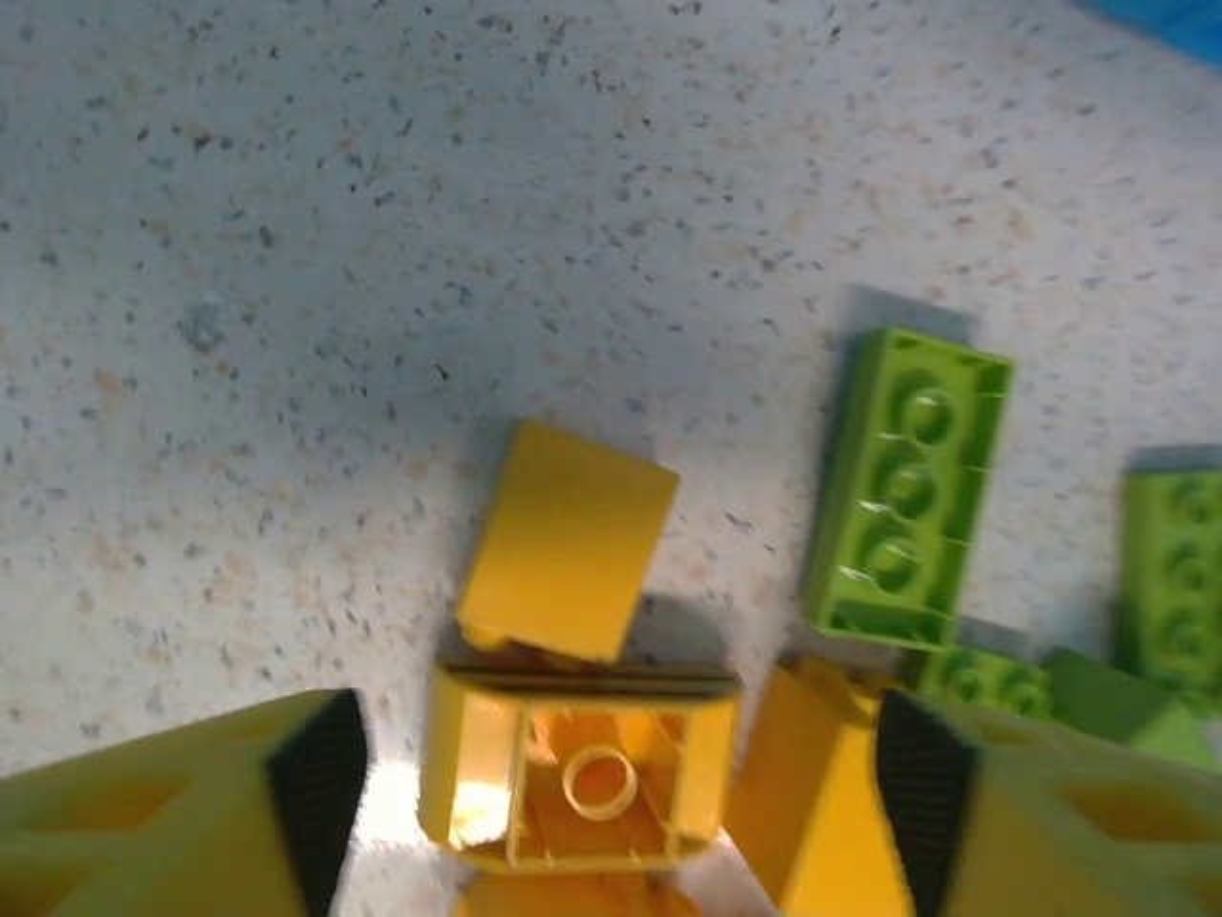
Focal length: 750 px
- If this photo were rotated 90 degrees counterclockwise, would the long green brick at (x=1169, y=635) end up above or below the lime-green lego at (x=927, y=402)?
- above
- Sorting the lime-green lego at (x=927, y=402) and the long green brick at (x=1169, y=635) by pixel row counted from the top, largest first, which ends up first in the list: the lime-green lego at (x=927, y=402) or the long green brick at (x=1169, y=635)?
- the long green brick
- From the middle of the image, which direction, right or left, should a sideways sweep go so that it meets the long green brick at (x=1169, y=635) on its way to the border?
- right
